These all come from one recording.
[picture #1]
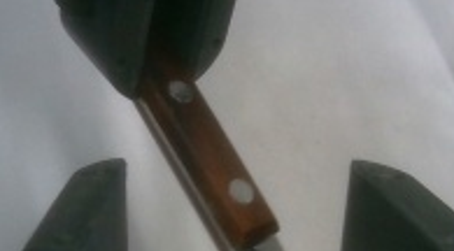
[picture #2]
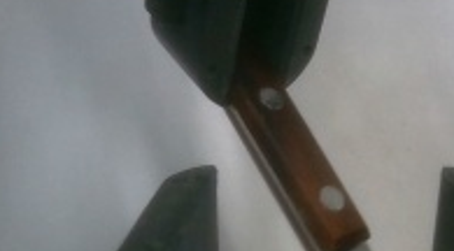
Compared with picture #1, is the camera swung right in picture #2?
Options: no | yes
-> no
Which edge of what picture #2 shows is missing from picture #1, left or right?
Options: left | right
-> left
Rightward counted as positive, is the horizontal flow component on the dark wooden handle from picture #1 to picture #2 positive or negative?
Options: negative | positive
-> positive
